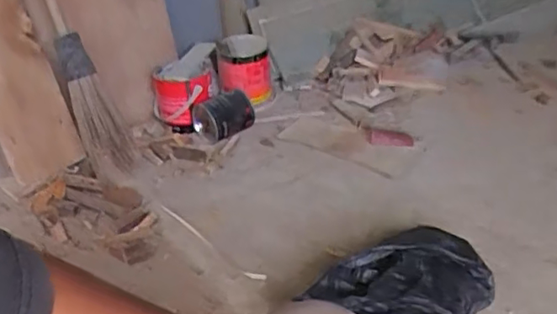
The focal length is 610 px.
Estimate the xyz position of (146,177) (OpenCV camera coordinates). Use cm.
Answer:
(-30.5, 4.7, 139.1)

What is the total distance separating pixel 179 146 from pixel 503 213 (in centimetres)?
75.8

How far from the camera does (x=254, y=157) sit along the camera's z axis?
1490 millimetres

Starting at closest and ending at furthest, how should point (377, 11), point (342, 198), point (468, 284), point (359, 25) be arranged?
1. point (468, 284)
2. point (342, 198)
3. point (359, 25)
4. point (377, 11)

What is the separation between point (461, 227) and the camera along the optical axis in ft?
3.808

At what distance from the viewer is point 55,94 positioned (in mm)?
1478

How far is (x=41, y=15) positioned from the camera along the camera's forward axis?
4.589ft

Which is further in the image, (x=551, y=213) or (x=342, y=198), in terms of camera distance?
(x=342, y=198)

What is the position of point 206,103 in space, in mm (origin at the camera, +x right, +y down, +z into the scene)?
(-181, -134, 1521)

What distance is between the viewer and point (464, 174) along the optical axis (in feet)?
4.396

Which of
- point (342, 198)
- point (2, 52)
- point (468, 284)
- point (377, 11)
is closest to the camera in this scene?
point (468, 284)

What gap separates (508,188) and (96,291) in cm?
110.4

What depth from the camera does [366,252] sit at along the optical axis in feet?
3.308

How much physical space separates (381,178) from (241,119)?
1.357 feet

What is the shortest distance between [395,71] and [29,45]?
1036 mm

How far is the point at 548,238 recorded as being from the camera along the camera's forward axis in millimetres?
1126

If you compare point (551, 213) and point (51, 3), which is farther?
point (51, 3)

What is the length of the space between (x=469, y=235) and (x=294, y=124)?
57.3 cm

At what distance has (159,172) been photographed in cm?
143.1

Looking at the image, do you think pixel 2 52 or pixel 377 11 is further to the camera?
pixel 377 11

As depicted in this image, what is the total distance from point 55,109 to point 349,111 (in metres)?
0.774

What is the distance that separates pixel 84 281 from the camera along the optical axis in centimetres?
33.6

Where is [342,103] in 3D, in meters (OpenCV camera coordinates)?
(0.175, -0.146, 1.683)
